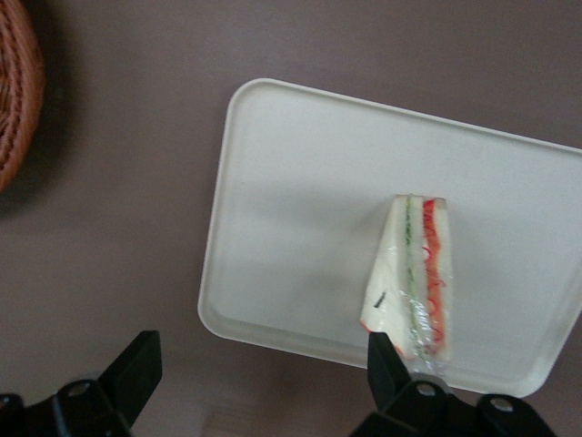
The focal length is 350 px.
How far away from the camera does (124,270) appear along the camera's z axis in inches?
14.84

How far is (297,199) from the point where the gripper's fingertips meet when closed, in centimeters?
19.5

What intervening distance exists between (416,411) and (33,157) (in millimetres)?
399

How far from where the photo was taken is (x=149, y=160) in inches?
13.46

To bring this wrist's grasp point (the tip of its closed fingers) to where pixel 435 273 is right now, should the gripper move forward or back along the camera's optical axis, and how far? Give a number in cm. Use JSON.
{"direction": "forward", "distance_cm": 11.3}

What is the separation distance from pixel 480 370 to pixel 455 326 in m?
0.06

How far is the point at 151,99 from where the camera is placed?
0.33 metres

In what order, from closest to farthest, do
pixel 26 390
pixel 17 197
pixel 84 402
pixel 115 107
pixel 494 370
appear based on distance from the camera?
pixel 84 402, pixel 115 107, pixel 17 197, pixel 494 370, pixel 26 390

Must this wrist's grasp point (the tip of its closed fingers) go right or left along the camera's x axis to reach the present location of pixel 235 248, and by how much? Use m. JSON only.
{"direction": "left", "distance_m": 0.048}

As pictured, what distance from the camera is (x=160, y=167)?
1.126ft

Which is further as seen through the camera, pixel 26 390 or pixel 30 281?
pixel 26 390

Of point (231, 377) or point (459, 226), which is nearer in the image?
point (459, 226)

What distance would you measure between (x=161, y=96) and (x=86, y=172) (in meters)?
0.11

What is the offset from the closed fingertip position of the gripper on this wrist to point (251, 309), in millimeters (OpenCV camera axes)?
(-33, 41, 216)

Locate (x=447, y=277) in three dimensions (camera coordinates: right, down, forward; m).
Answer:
(0.122, 0.043, 0.277)

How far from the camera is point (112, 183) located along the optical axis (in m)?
0.35

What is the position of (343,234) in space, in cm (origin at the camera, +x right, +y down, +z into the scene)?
(4.9, 1.1, 35.0)

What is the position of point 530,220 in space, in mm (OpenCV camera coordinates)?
(226, -2, 334)

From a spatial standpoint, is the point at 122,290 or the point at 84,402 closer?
the point at 84,402

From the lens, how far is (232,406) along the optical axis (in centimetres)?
41.8

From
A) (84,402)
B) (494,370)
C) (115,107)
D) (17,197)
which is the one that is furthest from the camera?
(494,370)

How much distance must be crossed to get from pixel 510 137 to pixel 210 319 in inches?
13.51

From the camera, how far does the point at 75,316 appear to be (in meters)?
0.40

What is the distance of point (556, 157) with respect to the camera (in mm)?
317

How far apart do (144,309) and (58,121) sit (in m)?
0.21

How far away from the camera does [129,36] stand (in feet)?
1.02

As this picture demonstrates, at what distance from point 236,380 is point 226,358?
1.22 inches
